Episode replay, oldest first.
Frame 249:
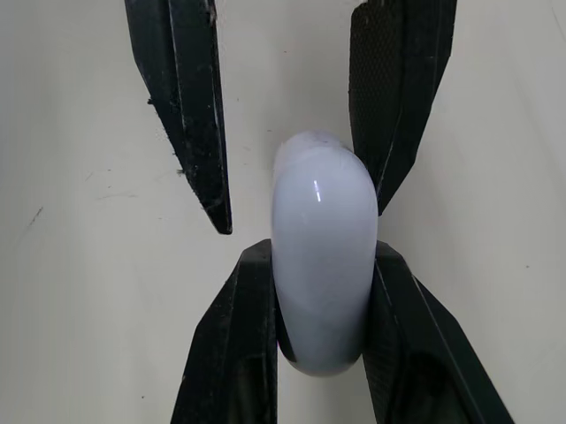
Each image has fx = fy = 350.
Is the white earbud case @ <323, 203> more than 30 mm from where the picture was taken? yes
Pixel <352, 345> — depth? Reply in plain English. 70 mm or so.
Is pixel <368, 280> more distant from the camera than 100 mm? no
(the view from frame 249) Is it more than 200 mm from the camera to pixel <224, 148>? no
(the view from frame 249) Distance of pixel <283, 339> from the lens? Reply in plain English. Looks like 73 mm.
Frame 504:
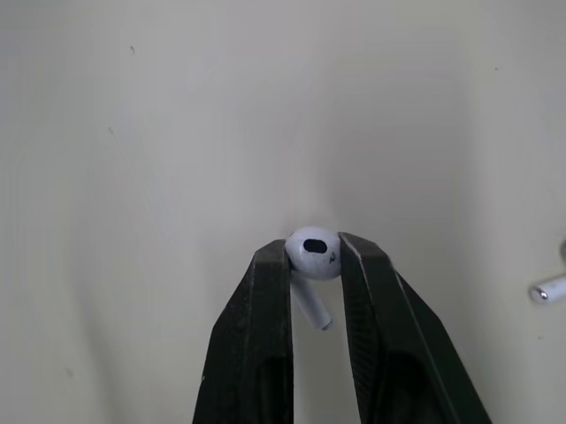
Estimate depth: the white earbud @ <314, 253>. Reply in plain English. The depth is 93 mm.
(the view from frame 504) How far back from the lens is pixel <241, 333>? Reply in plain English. I'd estimate 65 mm.
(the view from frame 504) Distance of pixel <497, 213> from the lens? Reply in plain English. Its depth is about 110 mm.
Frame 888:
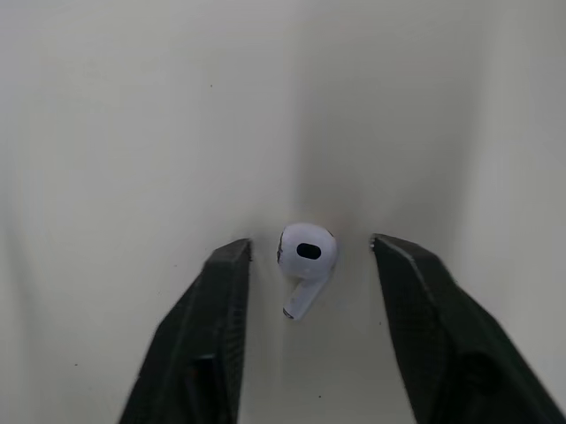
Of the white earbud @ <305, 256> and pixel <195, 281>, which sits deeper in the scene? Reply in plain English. The white earbud @ <305, 256>, it's more distant.
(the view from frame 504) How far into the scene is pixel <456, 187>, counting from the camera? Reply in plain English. Maybe 110 mm.
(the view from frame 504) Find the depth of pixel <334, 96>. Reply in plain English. Approximately 108 mm.
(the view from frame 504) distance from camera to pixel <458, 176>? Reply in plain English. Somewhere near 109 mm.
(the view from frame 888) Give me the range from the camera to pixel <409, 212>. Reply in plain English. Pixel <409, 212> sits about 100 mm away.
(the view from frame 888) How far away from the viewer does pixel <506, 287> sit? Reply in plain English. Roughly 105 mm.
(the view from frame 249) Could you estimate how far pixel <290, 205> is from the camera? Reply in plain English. The camera is 63 mm from pixel <290, 205>.
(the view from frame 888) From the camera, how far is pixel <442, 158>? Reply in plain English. The camera is 96 mm from pixel <442, 158>.
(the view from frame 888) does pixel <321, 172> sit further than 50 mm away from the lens yes
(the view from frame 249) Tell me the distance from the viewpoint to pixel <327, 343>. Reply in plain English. Its depth is about 68 mm.
